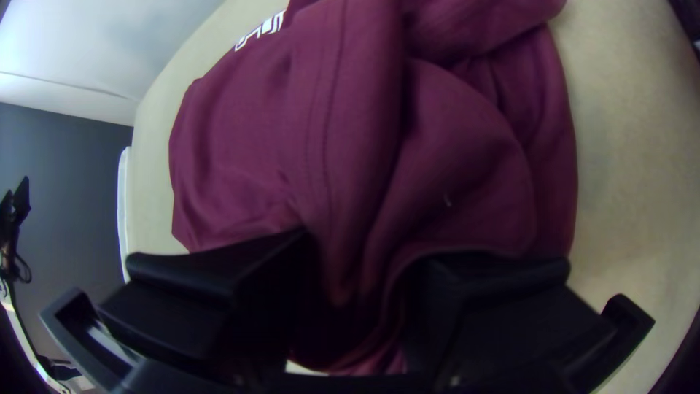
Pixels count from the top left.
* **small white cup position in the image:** not found
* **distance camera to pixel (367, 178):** 3.0 inches
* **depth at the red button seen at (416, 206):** red button not found
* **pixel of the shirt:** (451, 153)
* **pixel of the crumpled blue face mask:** not visible
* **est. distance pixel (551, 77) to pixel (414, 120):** 2.5 inches
